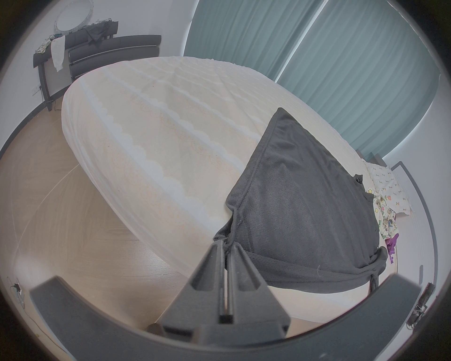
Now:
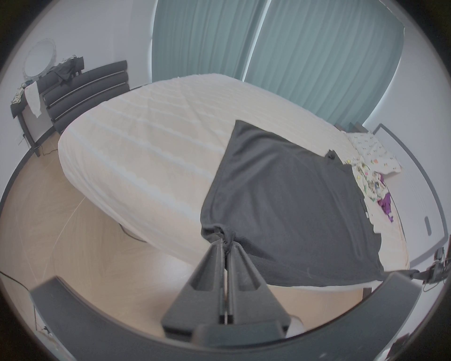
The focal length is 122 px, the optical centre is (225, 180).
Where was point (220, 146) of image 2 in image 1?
[256, 133]
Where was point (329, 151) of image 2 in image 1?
[356, 174]
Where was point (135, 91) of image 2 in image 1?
[163, 58]
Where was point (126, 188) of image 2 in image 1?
[114, 154]
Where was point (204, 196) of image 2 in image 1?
[230, 196]
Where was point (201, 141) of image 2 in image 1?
[233, 121]
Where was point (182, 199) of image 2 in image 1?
[196, 192]
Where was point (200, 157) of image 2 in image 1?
[231, 139]
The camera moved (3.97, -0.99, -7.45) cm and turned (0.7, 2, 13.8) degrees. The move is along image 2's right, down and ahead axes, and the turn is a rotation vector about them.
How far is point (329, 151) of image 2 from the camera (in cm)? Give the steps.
Match in image 1: (356, 174)
Lens distortion: too large to triangulate
Depth by eye: about 45.9 cm
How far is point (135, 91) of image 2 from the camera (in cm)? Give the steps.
Match in image 1: (163, 58)
Lens distortion: too large to triangulate
Depth by eye: about 39.5 cm
